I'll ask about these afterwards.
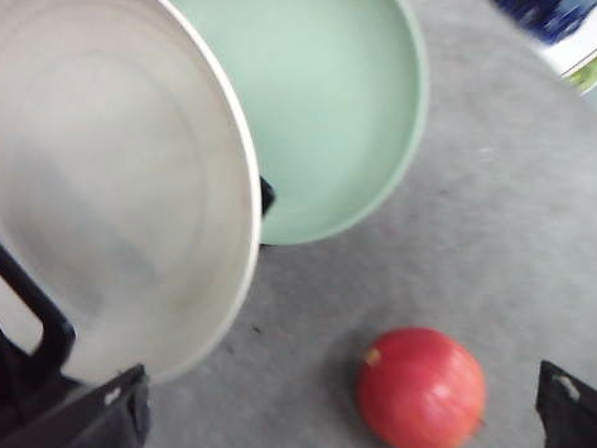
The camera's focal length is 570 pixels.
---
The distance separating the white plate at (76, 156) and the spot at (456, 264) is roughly 32.7 centimetres.
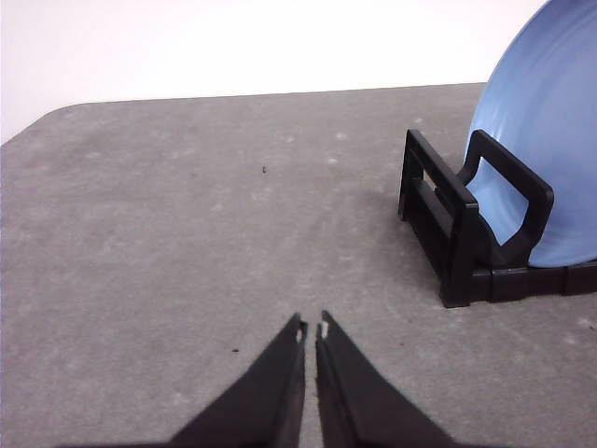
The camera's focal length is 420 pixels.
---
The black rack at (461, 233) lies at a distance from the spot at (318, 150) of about 27.7 centimetres.
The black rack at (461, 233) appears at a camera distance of 25.1 centimetres.
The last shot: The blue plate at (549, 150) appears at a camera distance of 31.4 centimetres.
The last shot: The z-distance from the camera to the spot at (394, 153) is 48.3 centimetres.
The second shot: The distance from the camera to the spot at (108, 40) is 64.4 centimetres.
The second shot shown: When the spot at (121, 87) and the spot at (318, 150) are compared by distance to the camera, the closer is the spot at (318, 150).
